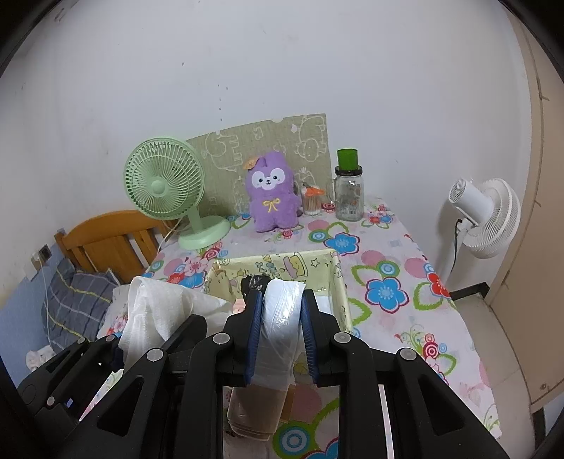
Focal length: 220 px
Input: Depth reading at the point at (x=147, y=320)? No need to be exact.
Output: Approx. 9cm
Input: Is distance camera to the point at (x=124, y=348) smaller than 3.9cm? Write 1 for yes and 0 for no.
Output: 0
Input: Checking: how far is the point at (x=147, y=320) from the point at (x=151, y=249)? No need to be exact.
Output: Approx. 82cm
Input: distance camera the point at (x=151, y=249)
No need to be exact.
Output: Approx. 78cm
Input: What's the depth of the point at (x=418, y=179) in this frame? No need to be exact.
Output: Approx. 62cm
